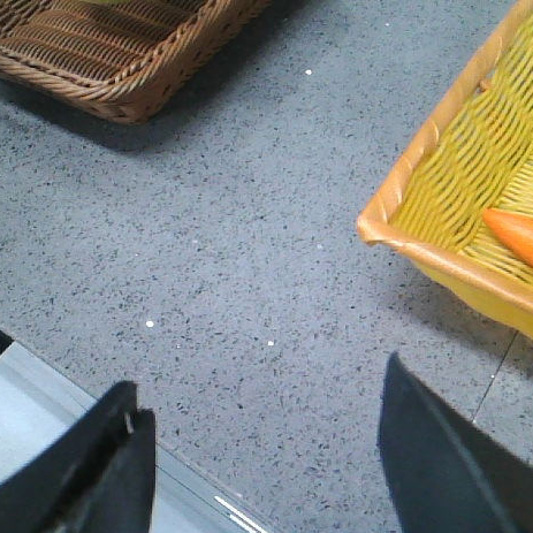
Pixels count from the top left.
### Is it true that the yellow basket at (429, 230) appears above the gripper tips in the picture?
yes

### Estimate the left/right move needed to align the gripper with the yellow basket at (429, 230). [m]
right by 0.087

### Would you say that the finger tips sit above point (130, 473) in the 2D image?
yes

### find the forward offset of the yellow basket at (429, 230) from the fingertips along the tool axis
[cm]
18.2

